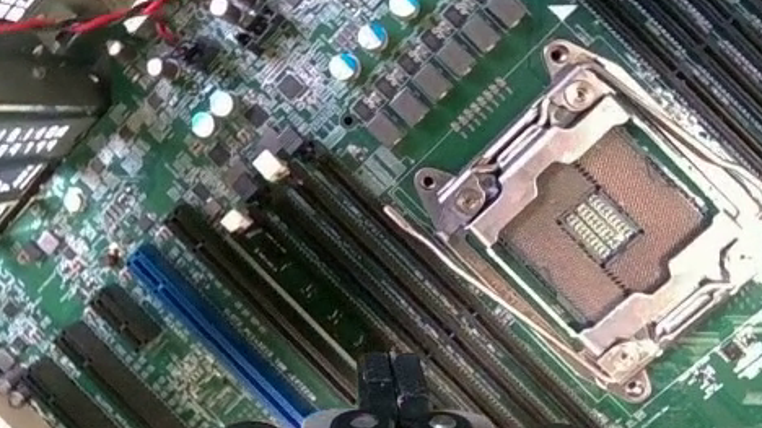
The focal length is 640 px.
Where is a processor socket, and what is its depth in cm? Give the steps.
Location: (603, 225)
Edge pixels: (523, 322), (686, 127)
Apparent size = sqrt((686 - 523)^2 + (322 - 127)^2) = 254 px
Actual size: about 7.7 cm
Distance = focal length * actual size / apparent size = 640 * 7.7 / 254 = 19.4 cm
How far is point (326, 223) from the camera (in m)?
0.212
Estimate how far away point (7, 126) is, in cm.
17.8
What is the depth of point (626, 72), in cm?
19.5
